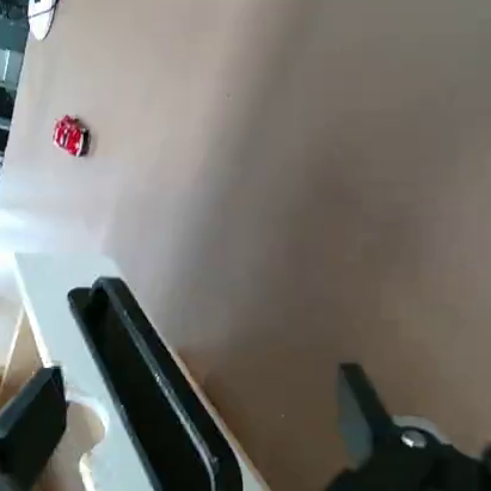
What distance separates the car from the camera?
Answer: approximately 77.2 cm
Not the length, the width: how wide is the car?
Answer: approximately 6.3 cm
